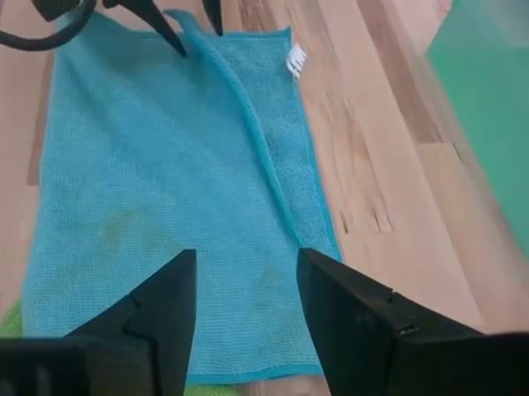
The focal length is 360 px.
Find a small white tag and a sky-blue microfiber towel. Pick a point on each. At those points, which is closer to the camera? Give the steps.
Small white tag: pixel (295, 59), depth: about 32.7 cm
Sky-blue microfiber towel: pixel (179, 169), depth: about 26.5 cm
Depths: 26.5 < 32.7
Closer: sky-blue microfiber towel
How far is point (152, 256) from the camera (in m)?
0.24
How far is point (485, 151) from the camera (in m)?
0.30
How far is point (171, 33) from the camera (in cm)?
29.3
